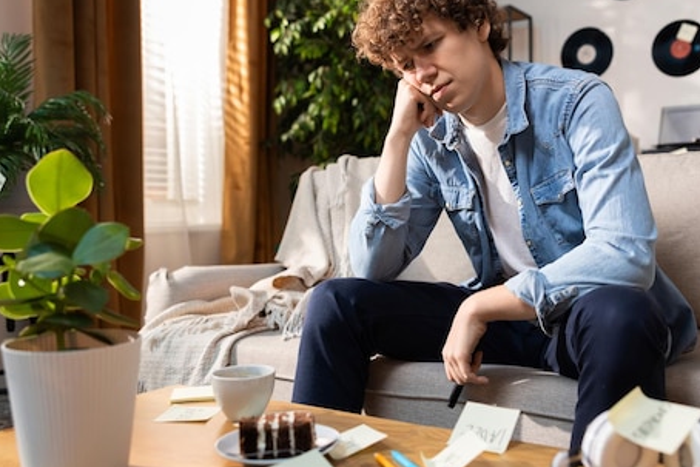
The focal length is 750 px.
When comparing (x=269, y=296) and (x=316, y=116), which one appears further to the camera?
(x=316, y=116)

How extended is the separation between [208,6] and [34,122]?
1600 millimetres

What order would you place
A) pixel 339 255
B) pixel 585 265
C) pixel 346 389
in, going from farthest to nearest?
1. pixel 339 255
2. pixel 346 389
3. pixel 585 265

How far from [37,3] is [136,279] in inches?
40.4

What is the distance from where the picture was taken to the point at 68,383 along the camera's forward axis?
0.76 m

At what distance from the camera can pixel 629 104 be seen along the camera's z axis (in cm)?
369

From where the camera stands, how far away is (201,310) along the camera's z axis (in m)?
1.97

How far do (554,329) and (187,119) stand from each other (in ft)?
8.17

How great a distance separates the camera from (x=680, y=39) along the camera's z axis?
353cm

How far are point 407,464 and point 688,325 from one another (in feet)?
2.43

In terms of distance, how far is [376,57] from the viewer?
1.42 meters

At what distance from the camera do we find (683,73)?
3533 mm

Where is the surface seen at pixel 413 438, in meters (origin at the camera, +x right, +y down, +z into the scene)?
(0.08, 0.25, 0.93)

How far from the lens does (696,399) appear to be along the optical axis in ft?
3.89

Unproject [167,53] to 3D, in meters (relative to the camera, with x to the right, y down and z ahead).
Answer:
(-0.77, -0.77, 3.25)

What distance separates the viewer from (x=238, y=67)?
3.51 meters

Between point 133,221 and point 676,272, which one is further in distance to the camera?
point 133,221

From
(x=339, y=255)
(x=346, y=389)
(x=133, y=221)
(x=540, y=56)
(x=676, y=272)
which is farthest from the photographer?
(x=540, y=56)

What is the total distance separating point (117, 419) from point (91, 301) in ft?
0.45

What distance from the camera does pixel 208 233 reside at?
352cm

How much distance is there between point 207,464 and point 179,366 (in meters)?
0.96

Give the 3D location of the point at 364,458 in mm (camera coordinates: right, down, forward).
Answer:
(17, 254, 854)

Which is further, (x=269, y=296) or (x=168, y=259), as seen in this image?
(x=168, y=259)
